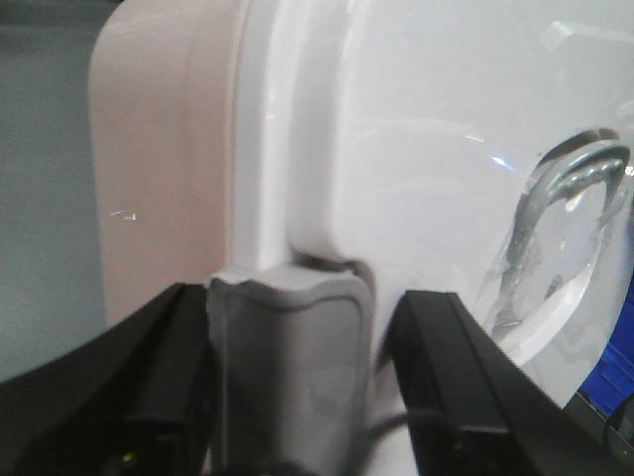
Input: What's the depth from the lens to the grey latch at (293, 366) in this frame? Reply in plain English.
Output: Its depth is about 0.091 meters.
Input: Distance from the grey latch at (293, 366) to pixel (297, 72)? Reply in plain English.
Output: Somewhere around 0.054 meters.
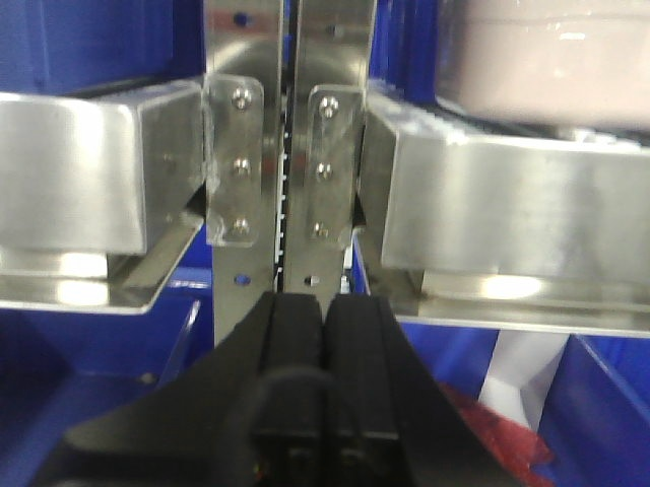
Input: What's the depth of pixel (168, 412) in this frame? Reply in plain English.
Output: Its depth is about 0.066 meters.
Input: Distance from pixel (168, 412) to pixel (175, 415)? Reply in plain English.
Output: Somewhere around 0.001 meters.
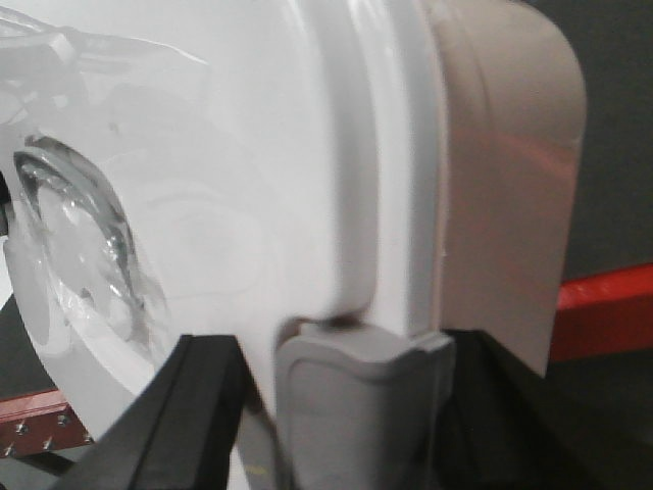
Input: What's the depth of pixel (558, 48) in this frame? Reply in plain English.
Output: Its depth is about 0.094 meters.
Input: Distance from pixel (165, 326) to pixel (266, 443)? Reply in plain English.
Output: Somewhere around 0.062 meters.
